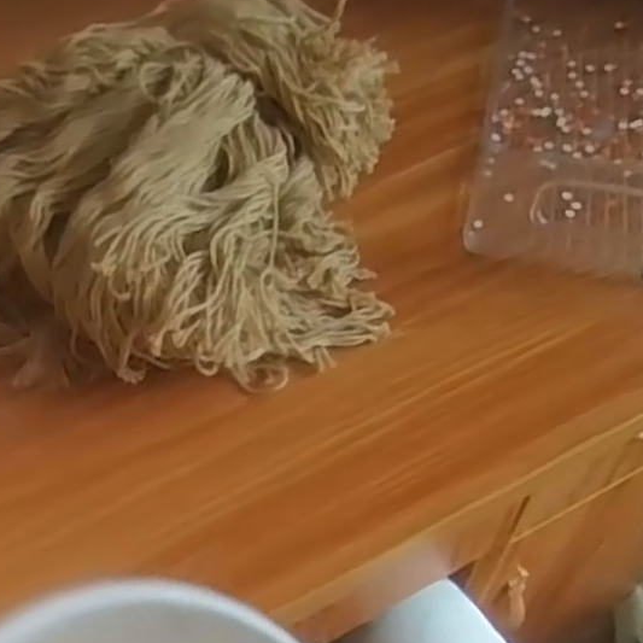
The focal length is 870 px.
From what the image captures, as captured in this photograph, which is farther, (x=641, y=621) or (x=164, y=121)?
(x=641, y=621)

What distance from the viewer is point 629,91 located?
59.3cm

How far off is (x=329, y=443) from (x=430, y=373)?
7.0 centimetres

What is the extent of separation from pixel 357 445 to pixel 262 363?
64 mm

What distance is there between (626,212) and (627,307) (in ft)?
0.227

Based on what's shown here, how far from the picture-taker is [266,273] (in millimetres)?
423

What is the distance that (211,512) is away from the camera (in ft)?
1.272

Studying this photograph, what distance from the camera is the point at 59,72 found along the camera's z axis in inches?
16.84

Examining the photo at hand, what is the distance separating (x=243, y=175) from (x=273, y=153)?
2.6 centimetres

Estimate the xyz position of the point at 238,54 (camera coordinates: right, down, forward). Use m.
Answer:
(-0.042, -0.133, 0.441)

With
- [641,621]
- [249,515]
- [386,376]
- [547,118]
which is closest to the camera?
[249,515]

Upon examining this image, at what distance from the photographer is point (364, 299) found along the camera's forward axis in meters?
0.464

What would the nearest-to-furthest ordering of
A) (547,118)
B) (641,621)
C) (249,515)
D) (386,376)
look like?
(249,515) → (386,376) → (547,118) → (641,621)

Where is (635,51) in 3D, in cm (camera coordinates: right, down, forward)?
(21.3, -18.3, 62.2)

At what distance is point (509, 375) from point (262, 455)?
0.135 metres

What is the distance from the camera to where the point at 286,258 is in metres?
0.455

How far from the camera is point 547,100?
1.906 ft

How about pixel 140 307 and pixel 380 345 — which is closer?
pixel 140 307

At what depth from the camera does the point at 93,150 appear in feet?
1.405

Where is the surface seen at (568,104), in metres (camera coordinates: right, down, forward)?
(0.158, -0.139, 0.580)

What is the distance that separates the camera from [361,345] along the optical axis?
450mm

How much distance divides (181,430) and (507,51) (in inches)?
14.81

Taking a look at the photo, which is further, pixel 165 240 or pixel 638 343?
pixel 638 343
